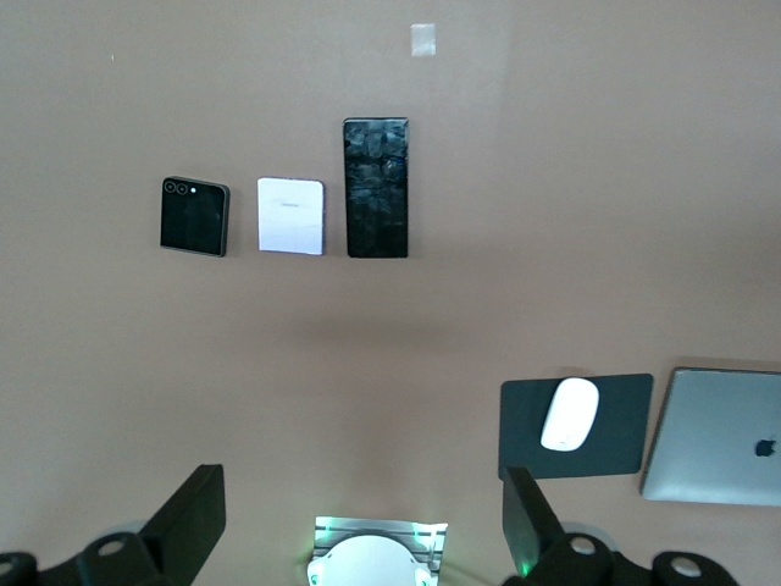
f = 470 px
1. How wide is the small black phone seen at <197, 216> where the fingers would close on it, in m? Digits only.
0.076
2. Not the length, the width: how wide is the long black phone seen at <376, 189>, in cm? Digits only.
6.9
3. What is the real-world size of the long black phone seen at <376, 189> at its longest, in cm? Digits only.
15.7
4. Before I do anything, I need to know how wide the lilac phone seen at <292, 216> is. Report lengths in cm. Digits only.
7.7
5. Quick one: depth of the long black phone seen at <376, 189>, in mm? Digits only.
538
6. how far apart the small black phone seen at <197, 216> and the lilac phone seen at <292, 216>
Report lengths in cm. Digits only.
10.8
